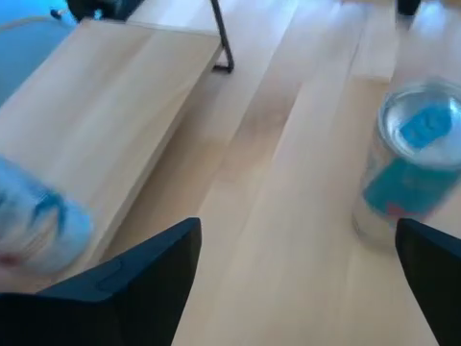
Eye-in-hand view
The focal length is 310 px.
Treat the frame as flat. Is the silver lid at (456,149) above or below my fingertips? In the frame, the silver lid at (456,149) is above the fingertips.
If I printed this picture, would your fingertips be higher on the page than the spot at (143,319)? Yes.
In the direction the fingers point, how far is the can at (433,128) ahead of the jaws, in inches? 2.0 in more.
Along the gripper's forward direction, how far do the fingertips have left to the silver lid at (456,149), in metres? About 0.041 m.
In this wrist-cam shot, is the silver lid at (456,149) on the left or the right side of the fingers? Hmm, right.
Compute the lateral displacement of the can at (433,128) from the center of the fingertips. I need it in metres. Close to 0.068 m to the right.
